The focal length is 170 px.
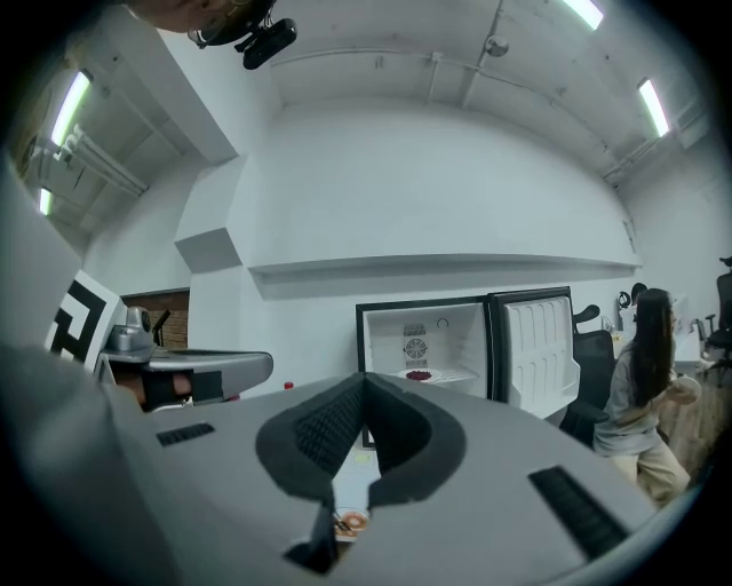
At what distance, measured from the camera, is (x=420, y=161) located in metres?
0.86

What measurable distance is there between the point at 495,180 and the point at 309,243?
1.21 metres

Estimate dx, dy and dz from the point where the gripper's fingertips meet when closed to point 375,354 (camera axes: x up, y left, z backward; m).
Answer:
(-0.204, -0.046, -0.566)

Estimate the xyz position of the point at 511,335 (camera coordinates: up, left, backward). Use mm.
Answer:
(-127, -410, -393)

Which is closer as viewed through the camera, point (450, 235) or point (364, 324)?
point (364, 324)

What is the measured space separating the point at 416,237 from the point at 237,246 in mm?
836

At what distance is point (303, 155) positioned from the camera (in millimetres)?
871

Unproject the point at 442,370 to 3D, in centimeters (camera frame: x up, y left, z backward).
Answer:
(-29.0, -27.7, -56.7)

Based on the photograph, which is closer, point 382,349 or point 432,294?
point 382,349

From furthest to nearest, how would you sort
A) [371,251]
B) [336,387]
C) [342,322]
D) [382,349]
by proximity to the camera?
[342,322], [371,251], [382,349], [336,387]

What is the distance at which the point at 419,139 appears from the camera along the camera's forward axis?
901 mm

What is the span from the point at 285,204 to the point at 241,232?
10.53 inches

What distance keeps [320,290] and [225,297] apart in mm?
475

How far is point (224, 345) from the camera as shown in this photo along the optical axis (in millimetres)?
656

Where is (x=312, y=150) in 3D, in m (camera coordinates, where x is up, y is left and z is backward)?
(0.875, 0.332, -0.878)

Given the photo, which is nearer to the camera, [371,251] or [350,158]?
[371,251]

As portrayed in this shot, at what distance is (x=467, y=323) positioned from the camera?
0.55m

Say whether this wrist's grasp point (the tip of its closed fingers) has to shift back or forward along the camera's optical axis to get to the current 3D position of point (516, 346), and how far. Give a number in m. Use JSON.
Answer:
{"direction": "forward", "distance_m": 0.284}

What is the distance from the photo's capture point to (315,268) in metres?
0.85

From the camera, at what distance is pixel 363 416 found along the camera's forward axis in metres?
0.10

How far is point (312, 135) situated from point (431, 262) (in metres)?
1.15

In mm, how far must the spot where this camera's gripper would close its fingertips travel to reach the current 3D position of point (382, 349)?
601

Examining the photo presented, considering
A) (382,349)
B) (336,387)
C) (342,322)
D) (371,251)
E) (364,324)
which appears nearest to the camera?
(336,387)

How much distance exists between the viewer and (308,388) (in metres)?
0.08

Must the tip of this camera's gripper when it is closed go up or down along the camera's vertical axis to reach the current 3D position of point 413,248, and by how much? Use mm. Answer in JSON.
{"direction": "up", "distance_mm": 243}

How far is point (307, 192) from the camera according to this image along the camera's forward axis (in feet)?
2.68

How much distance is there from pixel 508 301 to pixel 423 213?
0.57 metres
